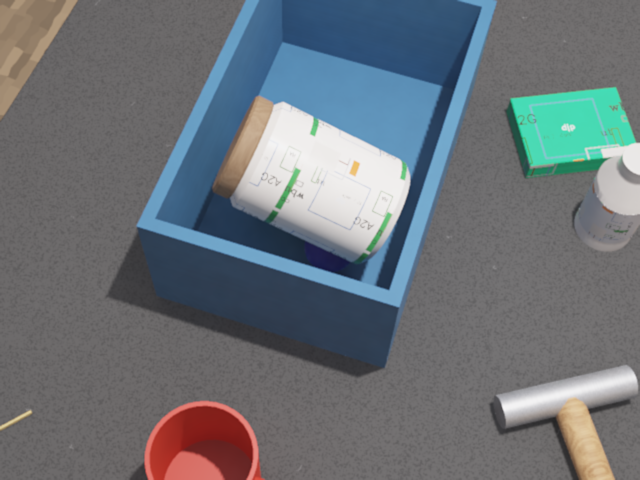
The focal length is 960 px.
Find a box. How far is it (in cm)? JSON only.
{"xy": [568, 131], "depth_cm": 87.5}
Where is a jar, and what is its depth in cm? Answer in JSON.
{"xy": [313, 180], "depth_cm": 69.5}
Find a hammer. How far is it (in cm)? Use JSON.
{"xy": [571, 412], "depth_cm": 74.5}
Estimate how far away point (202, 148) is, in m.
0.776
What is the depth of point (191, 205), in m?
0.794
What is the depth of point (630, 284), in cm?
82.7
